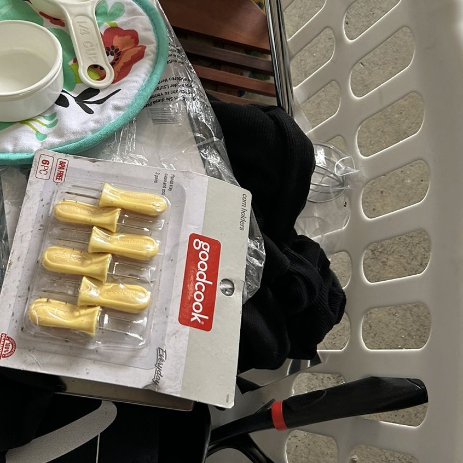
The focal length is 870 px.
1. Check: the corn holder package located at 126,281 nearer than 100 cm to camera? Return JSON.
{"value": true}
